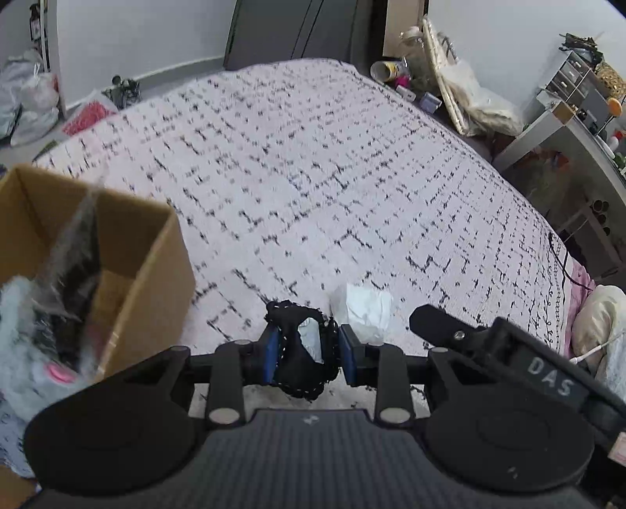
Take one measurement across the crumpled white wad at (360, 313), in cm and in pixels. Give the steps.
Real size ≈ 4.6 cm
Endpoints: (329, 310), (390, 317)
Size in the image = √((390 - 329)² + (317 - 310)²) = 61 px
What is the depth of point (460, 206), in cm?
35.9
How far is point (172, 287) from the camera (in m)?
0.142
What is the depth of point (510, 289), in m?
0.291
